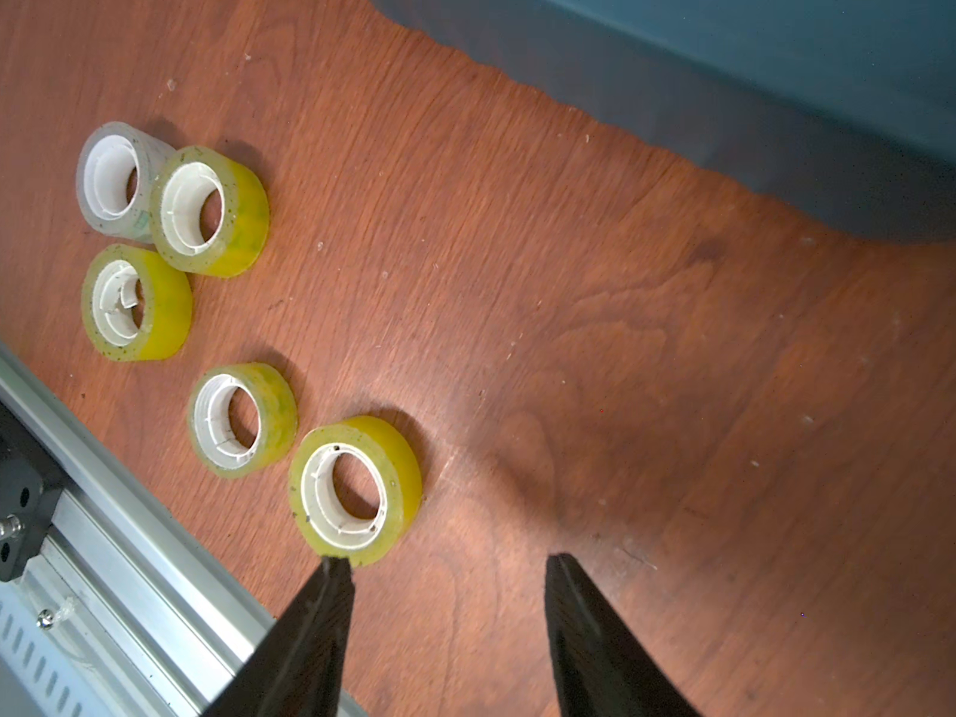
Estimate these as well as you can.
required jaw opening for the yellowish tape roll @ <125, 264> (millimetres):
50
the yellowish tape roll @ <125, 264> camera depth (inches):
7.0
